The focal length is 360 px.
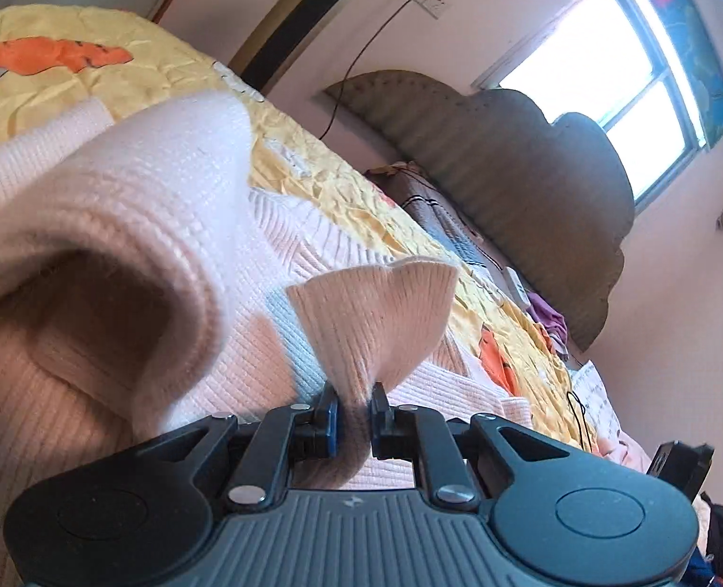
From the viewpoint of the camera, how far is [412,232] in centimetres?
54.0

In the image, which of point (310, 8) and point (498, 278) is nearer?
point (310, 8)

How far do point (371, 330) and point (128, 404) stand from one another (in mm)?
91

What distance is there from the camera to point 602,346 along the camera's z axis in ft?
6.48

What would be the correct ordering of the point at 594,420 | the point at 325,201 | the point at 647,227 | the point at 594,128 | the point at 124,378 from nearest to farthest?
the point at 124,378
the point at 325,201
the point at 594,420
the point at 594,128
the point at 647,227

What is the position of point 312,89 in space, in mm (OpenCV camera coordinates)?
(-165, -709, 1082)

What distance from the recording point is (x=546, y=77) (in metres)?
1.11

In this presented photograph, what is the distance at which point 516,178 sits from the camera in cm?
130.3

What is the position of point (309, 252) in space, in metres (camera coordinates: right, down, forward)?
(-0.036, -0.028, 0.242)

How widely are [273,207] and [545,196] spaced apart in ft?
4.79

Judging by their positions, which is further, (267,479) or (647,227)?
(647,227)

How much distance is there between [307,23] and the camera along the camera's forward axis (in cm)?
61.5

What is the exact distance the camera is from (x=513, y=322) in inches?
26.70

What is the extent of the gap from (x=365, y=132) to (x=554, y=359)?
964 millimetres

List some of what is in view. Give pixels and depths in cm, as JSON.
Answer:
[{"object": "sleeve cuff", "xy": [380, 317], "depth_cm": 13.7}]

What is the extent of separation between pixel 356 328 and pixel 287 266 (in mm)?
99

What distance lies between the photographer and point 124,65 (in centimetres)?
23.7

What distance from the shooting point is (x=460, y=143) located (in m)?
1.22
